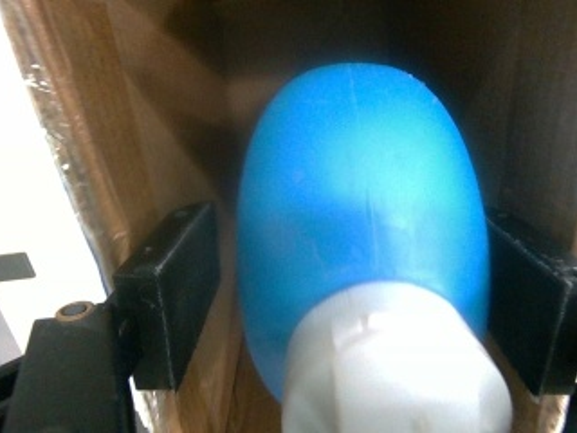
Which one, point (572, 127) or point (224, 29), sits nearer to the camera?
point (572, 127)

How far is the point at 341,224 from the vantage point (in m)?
0.069

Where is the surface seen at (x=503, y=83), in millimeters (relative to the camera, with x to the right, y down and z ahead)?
(55, -34, 97)

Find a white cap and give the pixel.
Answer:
(395,370)

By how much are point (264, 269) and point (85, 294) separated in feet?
0.892

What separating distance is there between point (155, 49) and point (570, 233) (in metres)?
0.110

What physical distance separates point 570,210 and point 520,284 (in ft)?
0.062

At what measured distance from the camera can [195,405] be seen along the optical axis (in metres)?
0.096

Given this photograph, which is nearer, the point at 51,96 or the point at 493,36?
the point at 51,96

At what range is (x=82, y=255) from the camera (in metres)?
0.282

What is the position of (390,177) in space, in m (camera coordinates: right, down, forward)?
(0.019, -0.007, 0.071)

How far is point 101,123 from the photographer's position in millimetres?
78

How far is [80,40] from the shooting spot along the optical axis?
7.3 centimetres

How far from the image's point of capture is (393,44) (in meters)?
0.204

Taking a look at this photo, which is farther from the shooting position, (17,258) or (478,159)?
(17,258)

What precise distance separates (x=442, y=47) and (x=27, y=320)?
34.1cm

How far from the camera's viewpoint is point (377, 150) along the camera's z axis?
7.3 centimetres

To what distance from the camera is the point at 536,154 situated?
0.086 meters
